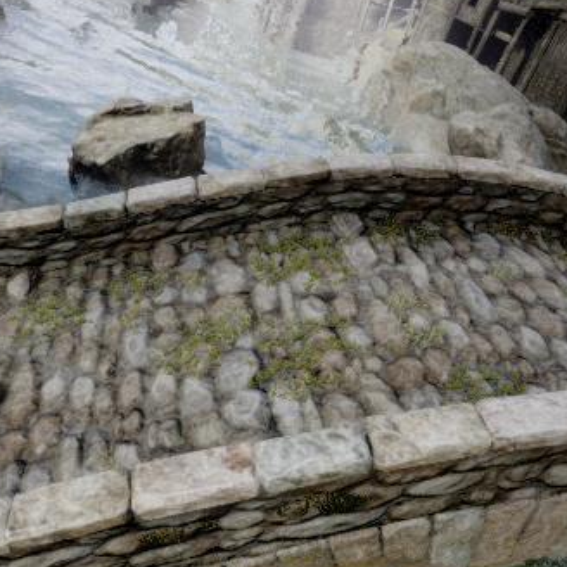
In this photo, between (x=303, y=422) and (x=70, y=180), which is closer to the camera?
(x=303, y=422)

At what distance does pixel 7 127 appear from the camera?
15244 millimetres

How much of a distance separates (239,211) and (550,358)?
3549 millimetres

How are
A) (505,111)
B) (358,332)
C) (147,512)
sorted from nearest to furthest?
(147,512) < (358,332) < (505,111)

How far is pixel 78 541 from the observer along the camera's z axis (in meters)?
3.21

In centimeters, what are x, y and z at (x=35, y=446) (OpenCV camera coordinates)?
(-198, 133, 437)

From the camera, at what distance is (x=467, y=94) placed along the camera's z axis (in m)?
29.5

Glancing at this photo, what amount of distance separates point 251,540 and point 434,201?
178 inches

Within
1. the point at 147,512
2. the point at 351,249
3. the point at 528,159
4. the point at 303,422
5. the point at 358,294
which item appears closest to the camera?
the point at 147,512

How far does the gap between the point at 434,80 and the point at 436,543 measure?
104 ft

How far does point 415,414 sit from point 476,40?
5234cm

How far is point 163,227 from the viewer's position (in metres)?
6.30

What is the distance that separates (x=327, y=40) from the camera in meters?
50.9

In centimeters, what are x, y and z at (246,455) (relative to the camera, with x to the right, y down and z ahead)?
(-22, 105, 323)

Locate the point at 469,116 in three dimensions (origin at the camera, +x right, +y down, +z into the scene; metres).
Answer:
(7.21, -6.25, 22.20)

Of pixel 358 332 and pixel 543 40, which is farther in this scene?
pixel 543 40

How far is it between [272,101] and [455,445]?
27.4 meters

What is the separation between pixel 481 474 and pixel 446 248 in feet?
11.0

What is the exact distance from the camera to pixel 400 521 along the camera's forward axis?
11.9 feet

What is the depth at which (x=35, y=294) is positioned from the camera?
6.00 metres

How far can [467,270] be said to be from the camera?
235 inches

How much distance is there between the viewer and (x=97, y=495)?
3152mm

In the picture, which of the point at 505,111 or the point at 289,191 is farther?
the point at 505,111
